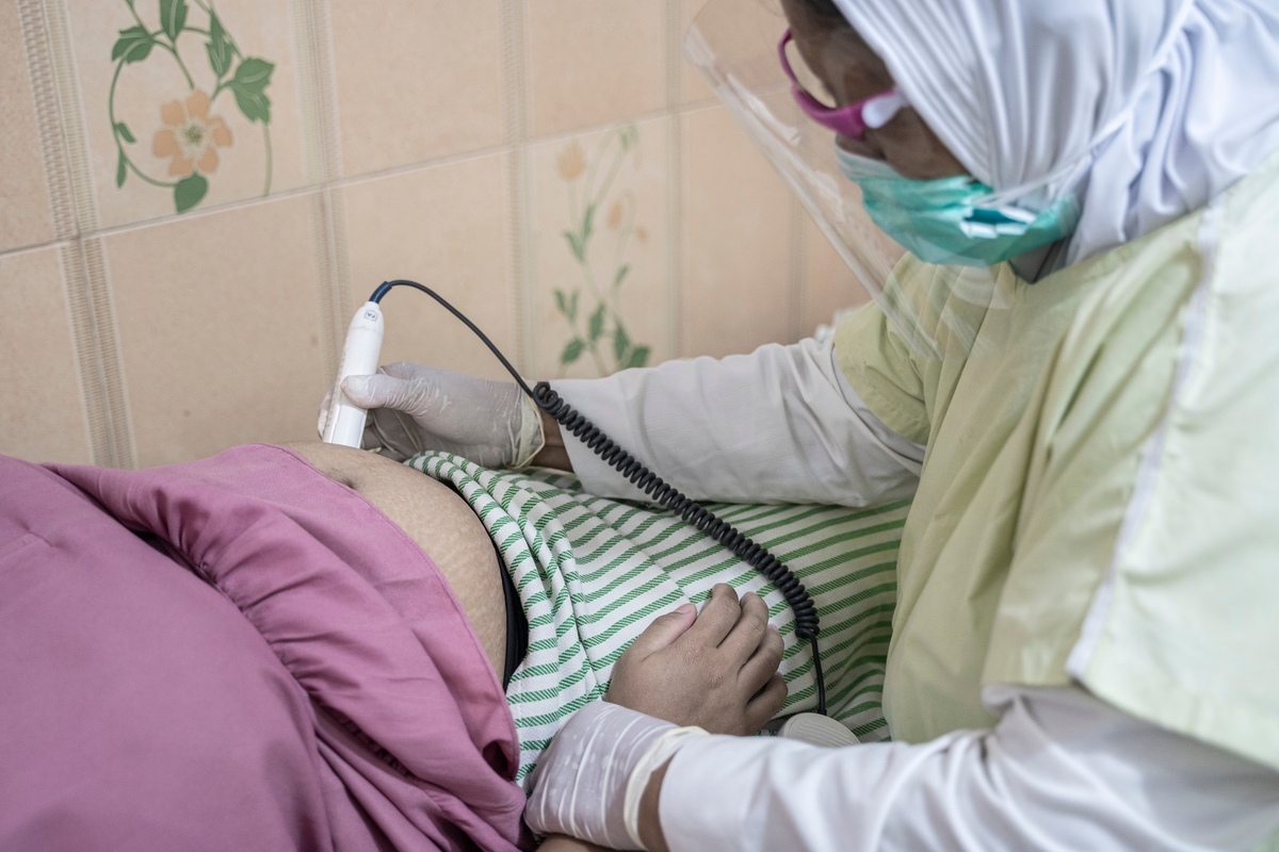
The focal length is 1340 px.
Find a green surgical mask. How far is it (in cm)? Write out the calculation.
Location: (953, 215)
Opposite edges: (840, 171), (1068, 235)
Span in the image = sqrt((1068 - 840)^2 + (235 - 171)^2) = 237 px
True span ≈ 14.3 cm
Distance = focal length * true span / span in the image = 1340 * 14.3 / 237 = 80.9 cm
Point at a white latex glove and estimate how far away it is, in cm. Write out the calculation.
Location: (446, 415)
Opposite edges: (327, 395), (543, 436)
Span in the image = sqrt((543 - 327)^2 + (436 - 395)^2) = 220 px
True span ≈ 18.7 cm
Distance = focal length * true span / span in the image = 1340 * 18.7 / 220 = 113.9 cm
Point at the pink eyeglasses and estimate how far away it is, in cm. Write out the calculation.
Location: (843, 114)
Opposite edges: (781, 68), (887, 123)
Span in the image = sqrt((887 - 781)^2 + (123 - 68)^2) = 119 px
True span ≈ 7.1 cm
Distance = focal length * true span / span in the image = 1340 * 7.1 / 119 = 79.9 cm
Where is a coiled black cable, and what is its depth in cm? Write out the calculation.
Location: (657, 489)
Opposite edges: (399, 279), (825, 681)
Span in the image = sqrt((825 - 399)^2 + (681 - 279)^2) = 586 px
True span ≈ 48.7 cm
Distance = focal length * true span / span in the image = 1340 * 48.7 / 586 = 111.4 cm
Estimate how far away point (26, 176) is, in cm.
102.6
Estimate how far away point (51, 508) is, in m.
0.820
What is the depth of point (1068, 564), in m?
0.745
